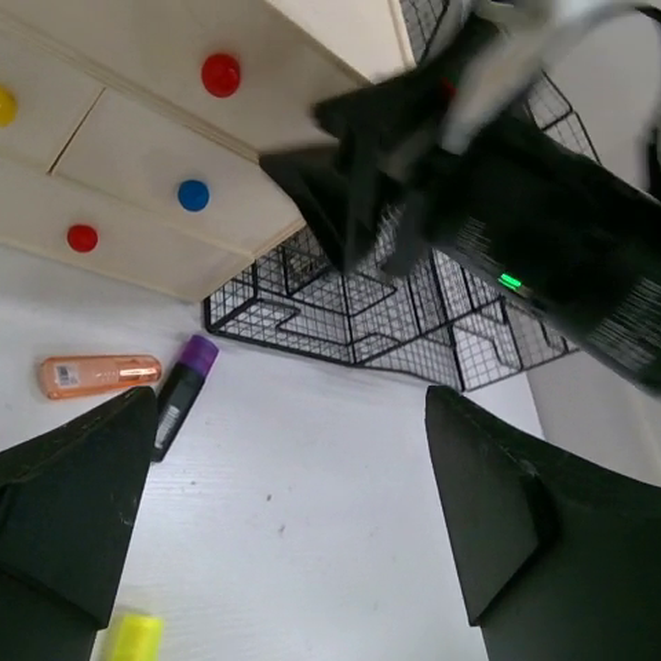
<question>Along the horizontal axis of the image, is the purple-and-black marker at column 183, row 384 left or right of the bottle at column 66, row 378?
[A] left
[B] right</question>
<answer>B</answer>
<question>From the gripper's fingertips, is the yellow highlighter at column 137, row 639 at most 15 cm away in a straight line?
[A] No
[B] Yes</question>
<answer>A</answer>
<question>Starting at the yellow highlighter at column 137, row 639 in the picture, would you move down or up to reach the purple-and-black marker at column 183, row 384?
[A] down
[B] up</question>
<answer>B</answer>
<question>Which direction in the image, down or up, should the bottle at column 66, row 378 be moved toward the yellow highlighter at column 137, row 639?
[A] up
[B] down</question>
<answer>B</answer>
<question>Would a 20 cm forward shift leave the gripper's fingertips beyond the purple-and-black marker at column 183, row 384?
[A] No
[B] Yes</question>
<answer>B</answer>
